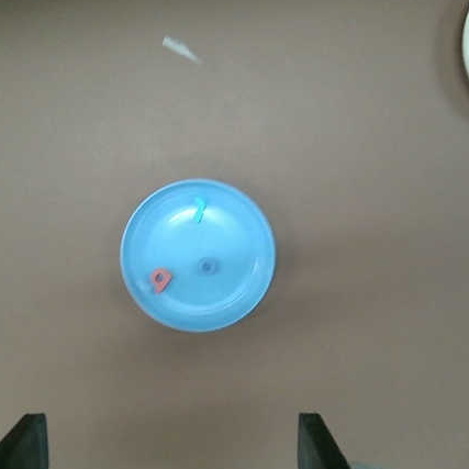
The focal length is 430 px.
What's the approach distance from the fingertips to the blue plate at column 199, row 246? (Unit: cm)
approximately 40.4 cm

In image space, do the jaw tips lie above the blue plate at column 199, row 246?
no

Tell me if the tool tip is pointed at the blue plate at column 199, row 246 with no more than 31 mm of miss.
no

